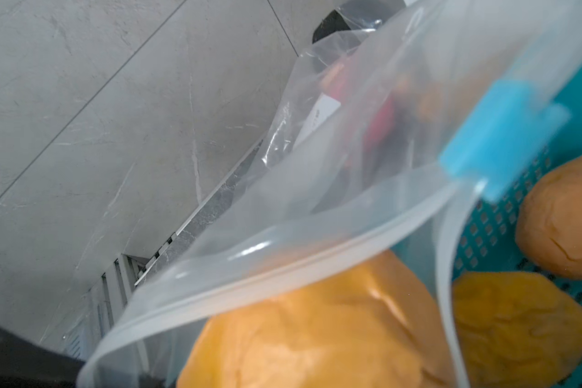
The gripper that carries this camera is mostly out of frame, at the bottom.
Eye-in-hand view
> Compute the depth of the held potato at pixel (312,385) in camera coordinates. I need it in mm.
approximately 61 mm
